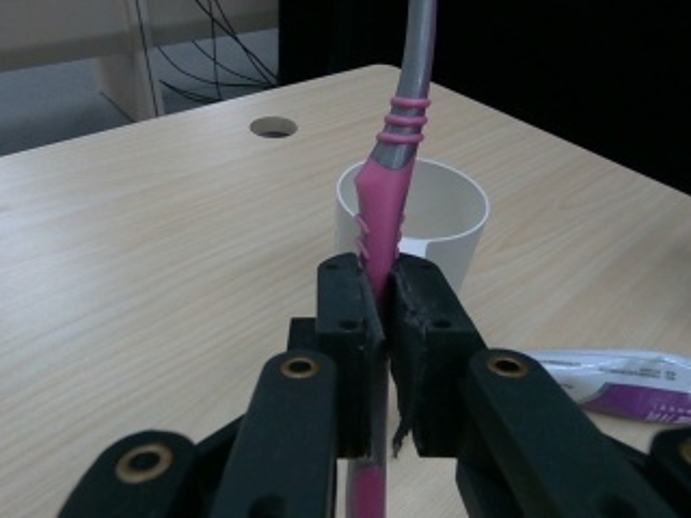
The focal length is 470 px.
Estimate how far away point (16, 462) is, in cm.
21.4
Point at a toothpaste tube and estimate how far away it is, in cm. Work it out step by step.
Position in the image: (646, 385)
Edge pixels: (657, 421), (664, 355)
Size in the image = sqrt((664 - 657)^2 + (421 - 355)^2) = 66 px
Physical size ≈ 3.6 cm
Distance from the camera = focal length * physical size / size in the image = 470 * 3.6 / 66 = 25.6 cm
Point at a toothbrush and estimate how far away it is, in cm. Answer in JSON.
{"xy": [385, 173], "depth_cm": 9.3}
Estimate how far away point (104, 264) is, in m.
0.316
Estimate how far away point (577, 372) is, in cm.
24.2
